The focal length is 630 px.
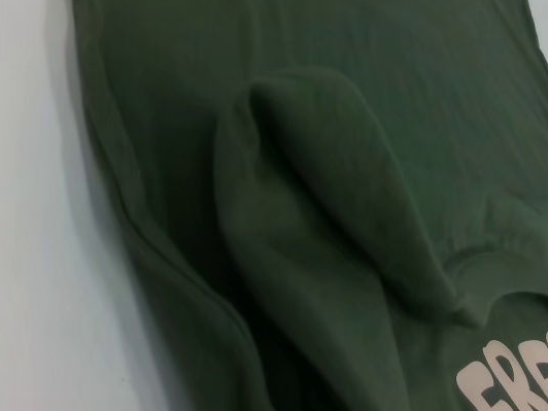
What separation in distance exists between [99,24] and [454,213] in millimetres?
217

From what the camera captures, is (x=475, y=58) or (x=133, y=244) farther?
(x=475, y=58)

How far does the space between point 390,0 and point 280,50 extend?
0.15 m

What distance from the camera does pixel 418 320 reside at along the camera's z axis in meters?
0.28

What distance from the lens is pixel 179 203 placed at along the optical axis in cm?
21.9

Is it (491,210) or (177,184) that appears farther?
(491,210)

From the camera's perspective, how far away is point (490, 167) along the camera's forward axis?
16.32 inches

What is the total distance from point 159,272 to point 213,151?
0.199 feet

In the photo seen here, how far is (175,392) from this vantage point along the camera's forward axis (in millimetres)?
185

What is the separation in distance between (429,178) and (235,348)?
0.627 feet

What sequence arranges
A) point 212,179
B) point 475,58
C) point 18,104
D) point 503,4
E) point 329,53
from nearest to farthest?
point 18,104, point 212,179, point 329,53, point 475,58, point 503,4

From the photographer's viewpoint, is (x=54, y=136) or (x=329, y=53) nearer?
(x=54, y=136)

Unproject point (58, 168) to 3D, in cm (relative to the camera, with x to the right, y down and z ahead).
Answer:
(-6.6, -1.1, 19.2)

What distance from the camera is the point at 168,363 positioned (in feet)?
0.62

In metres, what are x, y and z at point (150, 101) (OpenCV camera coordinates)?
(-0.045, -0.038, 0.231)

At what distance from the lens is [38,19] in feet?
0.70

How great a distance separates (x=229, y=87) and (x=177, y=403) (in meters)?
0.14

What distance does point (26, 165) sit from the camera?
0.18 metres

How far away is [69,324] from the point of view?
0.564 ft

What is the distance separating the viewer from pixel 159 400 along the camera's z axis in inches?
7.12

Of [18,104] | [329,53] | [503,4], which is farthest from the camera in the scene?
[503,4]

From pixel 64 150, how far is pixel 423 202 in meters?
0.20

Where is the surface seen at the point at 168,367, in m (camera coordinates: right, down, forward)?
(-0.032, 0.049, 0.188)
